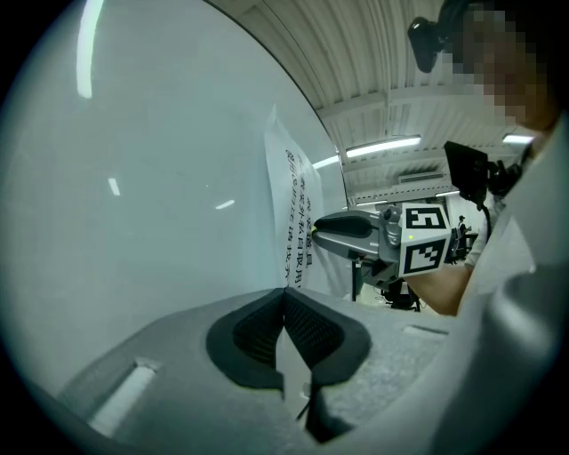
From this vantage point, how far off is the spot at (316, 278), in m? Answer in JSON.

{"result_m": 0.227}

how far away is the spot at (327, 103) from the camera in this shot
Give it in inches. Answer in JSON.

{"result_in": 53.3}

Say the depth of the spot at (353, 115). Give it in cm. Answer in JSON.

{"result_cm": 151.6}

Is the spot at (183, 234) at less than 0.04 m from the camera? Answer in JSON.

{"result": false}

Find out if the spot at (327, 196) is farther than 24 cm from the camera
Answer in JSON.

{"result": true}

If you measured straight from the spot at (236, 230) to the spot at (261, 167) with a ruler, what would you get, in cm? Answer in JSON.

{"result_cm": 8.0}

